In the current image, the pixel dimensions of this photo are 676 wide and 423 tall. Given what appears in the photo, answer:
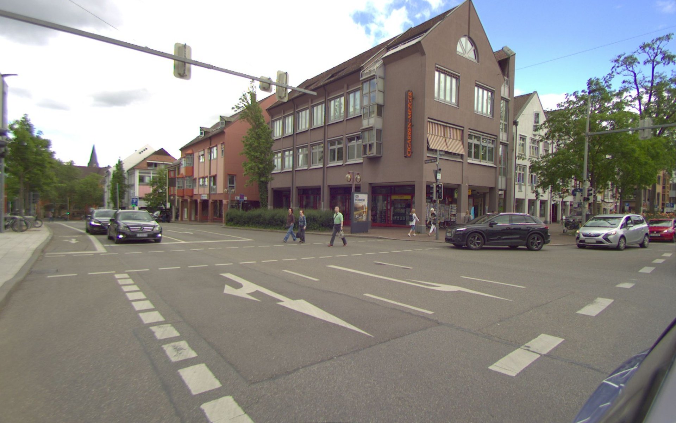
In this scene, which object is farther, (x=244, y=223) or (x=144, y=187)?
(x=144, y=187)

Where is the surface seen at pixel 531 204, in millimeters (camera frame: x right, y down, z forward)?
(27135, -325, 47846)

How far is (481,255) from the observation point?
41.1ft

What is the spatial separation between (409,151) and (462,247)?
8846 mm

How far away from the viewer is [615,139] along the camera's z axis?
22.8 metres

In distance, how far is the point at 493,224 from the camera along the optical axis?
15.2 metres

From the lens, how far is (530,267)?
9736mm

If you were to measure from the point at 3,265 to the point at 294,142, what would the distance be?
91.6ft

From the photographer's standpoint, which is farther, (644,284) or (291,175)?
(291,175)

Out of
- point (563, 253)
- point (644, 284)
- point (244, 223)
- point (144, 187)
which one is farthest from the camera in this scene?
point (144, 187)

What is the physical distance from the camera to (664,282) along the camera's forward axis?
777cm

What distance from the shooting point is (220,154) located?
4285 cm

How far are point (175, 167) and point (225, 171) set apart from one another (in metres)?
24.3

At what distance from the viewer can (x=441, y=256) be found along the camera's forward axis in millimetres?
11946

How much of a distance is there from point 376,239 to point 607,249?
10.3 metres

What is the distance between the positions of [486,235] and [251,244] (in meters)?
10.2

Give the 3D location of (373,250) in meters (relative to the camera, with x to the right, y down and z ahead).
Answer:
(1.56, 1.61, 13.71)

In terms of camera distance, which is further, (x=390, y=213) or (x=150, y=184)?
(x=150, y=184)

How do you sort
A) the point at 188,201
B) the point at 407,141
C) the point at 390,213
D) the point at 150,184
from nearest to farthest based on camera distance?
the point at 407,141 → the point at 390,213 → the point at 188,201 → the point at 150,184

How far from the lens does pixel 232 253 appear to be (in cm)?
1185

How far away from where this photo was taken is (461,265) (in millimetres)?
9938

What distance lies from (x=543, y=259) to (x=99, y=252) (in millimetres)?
14643

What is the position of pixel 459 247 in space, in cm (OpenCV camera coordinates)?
(553, 171, 1532)
